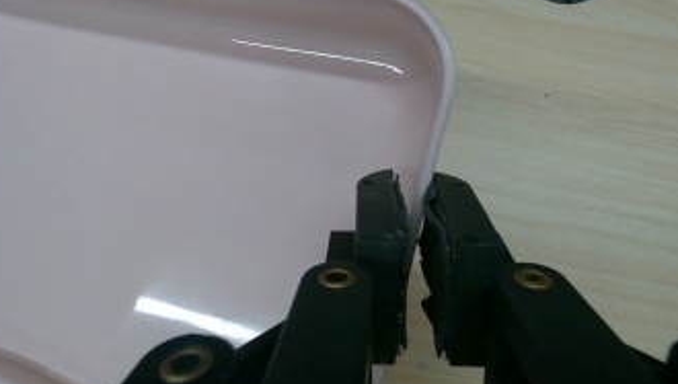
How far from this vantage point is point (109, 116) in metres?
0.206

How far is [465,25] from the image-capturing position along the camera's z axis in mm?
257

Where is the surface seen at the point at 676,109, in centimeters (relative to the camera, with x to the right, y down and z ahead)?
(17.7, -4.3, 21.9)

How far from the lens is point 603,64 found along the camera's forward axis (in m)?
0.234

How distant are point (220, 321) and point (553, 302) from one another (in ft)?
0.455

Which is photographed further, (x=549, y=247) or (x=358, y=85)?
(x=549, y=247)

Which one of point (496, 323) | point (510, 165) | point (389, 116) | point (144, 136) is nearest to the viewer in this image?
point (496, 323)

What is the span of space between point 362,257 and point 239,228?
4.37 inches

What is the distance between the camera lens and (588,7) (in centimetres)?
24.6

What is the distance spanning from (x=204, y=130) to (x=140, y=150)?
0.030 m

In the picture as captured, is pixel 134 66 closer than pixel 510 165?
Yes

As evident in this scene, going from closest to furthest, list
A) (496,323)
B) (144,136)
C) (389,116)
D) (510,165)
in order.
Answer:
1. (496,323)
2. (389,116)
3. (144,136)
4. (510,165)

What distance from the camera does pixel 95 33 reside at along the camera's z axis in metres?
0.214

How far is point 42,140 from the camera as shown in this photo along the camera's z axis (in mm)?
211

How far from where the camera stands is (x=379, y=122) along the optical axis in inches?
6.93

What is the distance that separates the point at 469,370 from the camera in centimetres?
20.6

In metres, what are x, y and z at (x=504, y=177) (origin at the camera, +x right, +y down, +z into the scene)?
(0.087, -0.008, 0.228)

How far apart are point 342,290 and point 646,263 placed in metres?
0.198

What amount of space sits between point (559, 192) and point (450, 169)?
0.056 metres

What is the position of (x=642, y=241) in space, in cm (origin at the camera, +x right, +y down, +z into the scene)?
(14.7, 2.4, 20.6)

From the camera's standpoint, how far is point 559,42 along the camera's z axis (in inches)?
9.55

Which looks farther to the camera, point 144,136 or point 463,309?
point 144,136
